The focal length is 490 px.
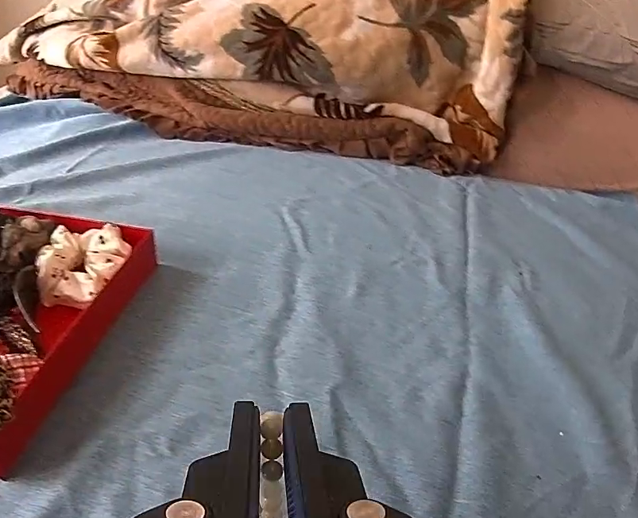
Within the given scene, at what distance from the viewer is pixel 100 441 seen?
260 millimetres

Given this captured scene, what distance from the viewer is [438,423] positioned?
0.971ft

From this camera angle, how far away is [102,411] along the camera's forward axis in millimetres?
279

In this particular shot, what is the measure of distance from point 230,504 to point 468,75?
1.928 feet

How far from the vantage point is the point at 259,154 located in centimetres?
61.0

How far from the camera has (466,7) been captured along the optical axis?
0.51m

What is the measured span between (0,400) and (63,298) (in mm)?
117

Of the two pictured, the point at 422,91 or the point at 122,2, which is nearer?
the point at 422,91

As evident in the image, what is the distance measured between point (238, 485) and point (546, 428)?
27.7 centimetres

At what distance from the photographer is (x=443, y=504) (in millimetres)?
246

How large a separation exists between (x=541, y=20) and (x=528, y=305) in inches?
13.88

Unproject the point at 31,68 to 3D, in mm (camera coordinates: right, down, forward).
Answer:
(-520, -365, 740)

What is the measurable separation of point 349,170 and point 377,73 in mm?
125

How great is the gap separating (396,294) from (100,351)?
9.32 inches

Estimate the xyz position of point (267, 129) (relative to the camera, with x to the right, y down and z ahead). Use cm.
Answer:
(-6.5, -17.0, 62.0)

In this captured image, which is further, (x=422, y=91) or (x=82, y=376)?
(x=422, y=91)

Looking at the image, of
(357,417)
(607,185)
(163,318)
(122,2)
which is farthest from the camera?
(122,2)

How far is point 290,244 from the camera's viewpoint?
0.45 meters

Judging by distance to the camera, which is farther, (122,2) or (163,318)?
(122,2)

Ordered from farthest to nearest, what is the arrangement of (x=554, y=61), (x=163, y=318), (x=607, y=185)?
(x=607, y=185)
(x=554, y=61)
(x=163, y=318)

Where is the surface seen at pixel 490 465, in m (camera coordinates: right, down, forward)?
(0.109, 0.125, 0.268)

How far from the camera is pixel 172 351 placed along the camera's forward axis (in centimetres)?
33.1

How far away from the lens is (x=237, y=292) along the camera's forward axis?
0.39 meters
